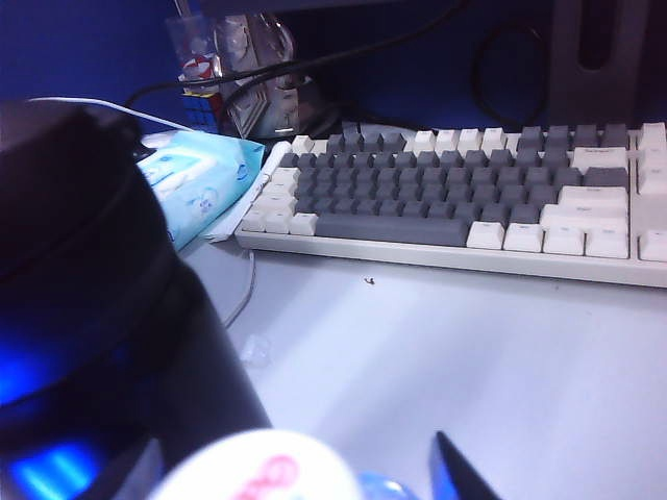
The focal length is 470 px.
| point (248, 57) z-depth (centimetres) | 48.8 |
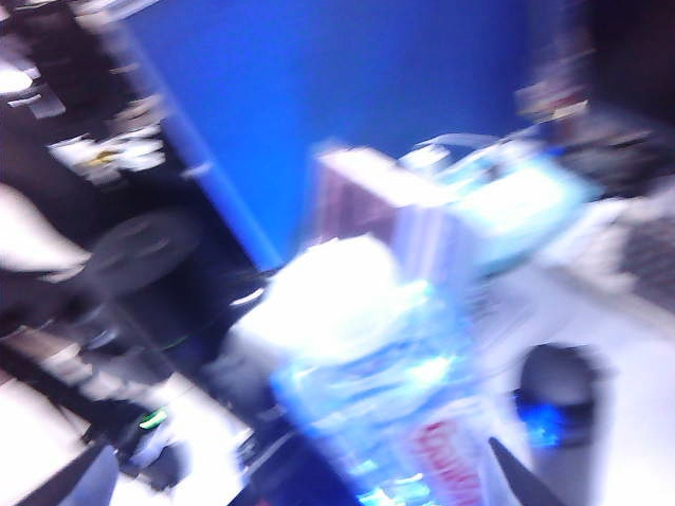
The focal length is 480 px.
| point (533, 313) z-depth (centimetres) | 62.0 |
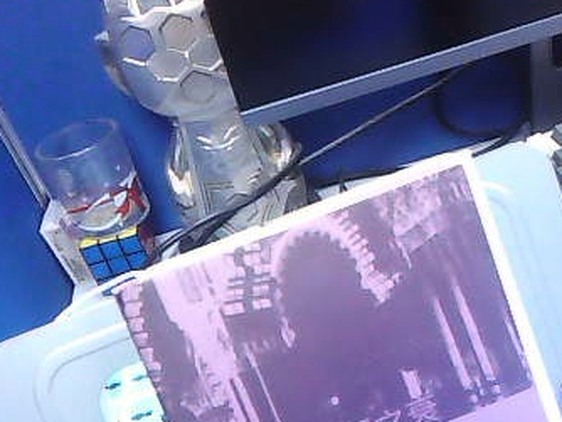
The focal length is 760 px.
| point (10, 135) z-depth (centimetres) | 75.7 |
